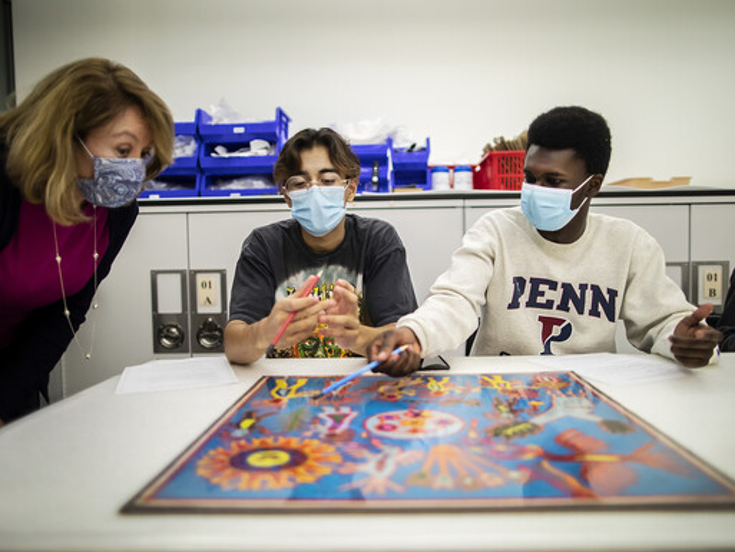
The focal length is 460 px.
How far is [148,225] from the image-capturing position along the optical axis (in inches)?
82.5

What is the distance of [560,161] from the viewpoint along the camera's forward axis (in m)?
1.16

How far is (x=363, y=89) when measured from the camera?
8.31 feet

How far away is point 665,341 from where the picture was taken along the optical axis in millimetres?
979

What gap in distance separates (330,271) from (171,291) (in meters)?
1.10

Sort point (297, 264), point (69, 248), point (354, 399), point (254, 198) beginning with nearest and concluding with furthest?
point (354, 399) < point (69, 248) < point (297, 264) < point (254, 198)

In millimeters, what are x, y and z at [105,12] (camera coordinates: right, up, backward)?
(-1422, 1433, -2557)

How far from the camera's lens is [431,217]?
2043 mm

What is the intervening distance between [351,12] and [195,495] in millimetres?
2599

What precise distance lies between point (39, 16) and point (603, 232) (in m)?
3.07

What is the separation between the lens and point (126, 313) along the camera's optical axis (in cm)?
212

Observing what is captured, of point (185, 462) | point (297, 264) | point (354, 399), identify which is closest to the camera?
point (185, 462)

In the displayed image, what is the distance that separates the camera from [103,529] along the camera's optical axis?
0.40m

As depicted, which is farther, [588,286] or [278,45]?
[278,45]

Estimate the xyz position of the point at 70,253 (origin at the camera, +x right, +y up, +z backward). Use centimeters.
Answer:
(-66, 5, -106)

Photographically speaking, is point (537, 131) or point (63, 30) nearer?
point (537, 131)

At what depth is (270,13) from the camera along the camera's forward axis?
250cm

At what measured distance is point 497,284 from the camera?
120 centimetres

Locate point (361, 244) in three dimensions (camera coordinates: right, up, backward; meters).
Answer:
(-0.02, 0.09, -1.35)

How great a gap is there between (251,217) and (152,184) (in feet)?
1.63

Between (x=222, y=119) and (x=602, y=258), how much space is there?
1776 mm

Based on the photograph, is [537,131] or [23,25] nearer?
[537,131]

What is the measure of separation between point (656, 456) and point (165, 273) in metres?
2.04
